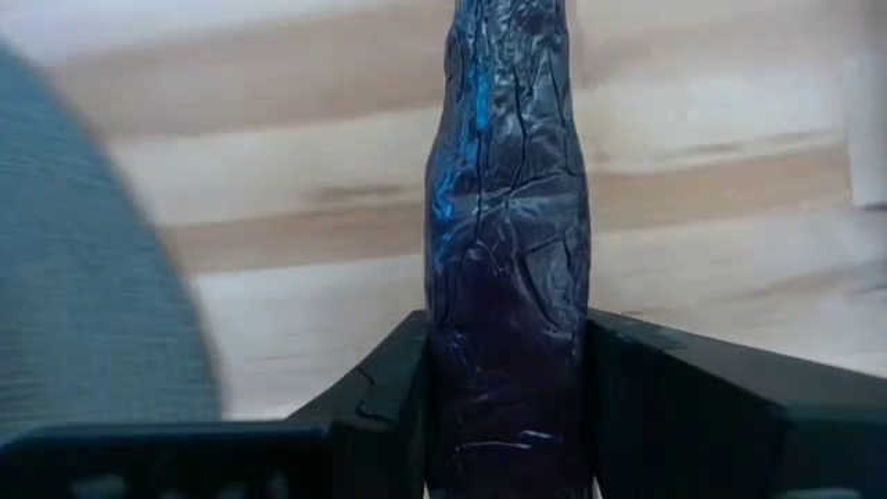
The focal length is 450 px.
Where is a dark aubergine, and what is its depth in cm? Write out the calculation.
Position in the image: (506, 187)
Opposite edges: (426, 249), (589, 249)
Size in the image = 589 − 426 = 163 px
Physical size ≈ 3.1 cm
Depth = focal length × physical size / size in the image = 450 × 3.1 / 163 = 8.6 cm
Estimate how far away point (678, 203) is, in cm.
13.8
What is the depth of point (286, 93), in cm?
14.2
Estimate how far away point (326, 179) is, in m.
0.142
